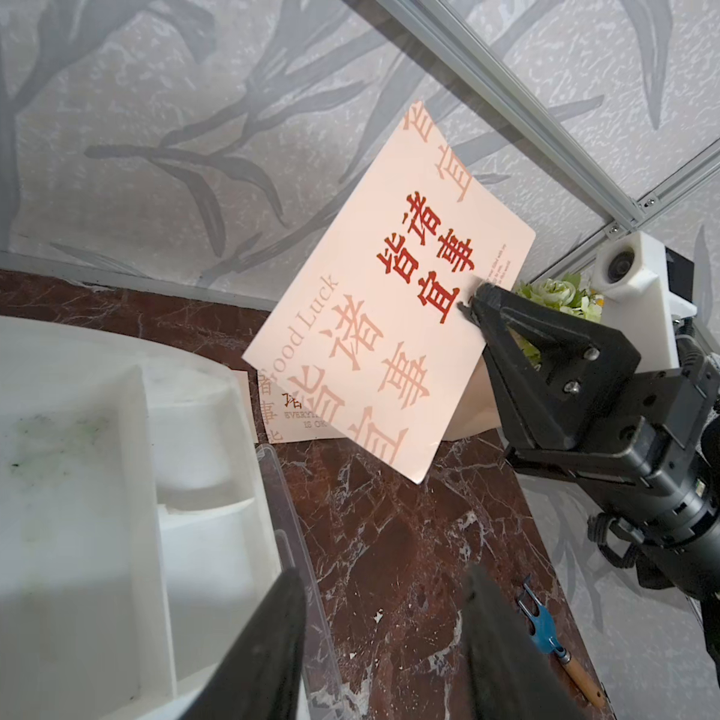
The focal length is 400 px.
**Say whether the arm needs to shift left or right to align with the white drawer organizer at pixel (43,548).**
Left.

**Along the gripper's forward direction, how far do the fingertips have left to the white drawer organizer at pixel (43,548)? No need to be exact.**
2 inches.

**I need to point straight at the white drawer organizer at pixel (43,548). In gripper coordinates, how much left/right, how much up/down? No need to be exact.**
6 inches to the left, 2 inches down.

